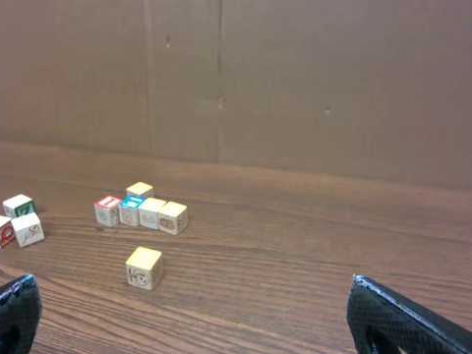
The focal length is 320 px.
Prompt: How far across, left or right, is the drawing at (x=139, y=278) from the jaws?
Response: Left: 5.8 cm.

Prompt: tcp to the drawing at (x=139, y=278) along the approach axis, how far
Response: 19.3 cm.

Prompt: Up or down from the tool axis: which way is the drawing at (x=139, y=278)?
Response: Down.

